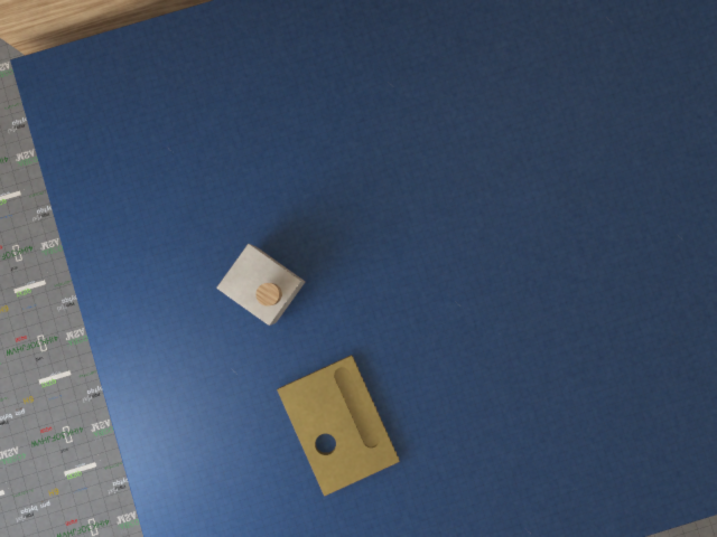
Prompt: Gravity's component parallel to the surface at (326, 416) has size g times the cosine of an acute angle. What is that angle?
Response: Approximately 90 degrees.

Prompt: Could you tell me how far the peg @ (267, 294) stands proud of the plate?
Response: Approximately 3.2 centimetres.

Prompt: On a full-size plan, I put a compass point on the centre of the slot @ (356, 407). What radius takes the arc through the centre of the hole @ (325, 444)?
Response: Approximately 7.4 centimetres.

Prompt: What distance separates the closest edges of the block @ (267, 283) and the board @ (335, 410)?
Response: Approximately 9.4 centimetres.

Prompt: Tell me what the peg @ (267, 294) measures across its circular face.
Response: Approximately 3.2 centimetres.

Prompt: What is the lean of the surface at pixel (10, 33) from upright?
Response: Approximately 0 degrees.

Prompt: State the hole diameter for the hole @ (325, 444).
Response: Approximately 3.3 centimetres.

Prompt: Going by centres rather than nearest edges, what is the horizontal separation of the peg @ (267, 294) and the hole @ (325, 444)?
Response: Approximately 24.3 centimetres.

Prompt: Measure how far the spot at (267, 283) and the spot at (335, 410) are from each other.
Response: Approximately 23.0 centimetres.

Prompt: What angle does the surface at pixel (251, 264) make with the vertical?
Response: Approximately 90 degrees.

